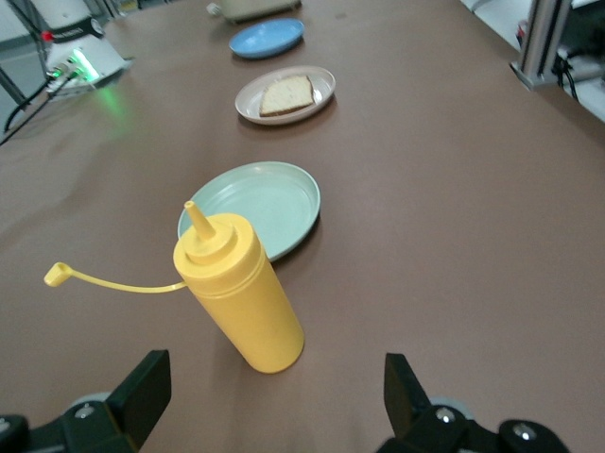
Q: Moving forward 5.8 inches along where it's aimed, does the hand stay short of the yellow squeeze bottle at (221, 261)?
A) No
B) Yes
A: A
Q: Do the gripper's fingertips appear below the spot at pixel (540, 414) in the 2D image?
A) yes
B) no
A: B
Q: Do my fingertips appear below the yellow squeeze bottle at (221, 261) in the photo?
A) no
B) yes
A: B
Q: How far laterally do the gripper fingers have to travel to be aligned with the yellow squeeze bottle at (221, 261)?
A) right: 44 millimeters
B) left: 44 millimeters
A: B
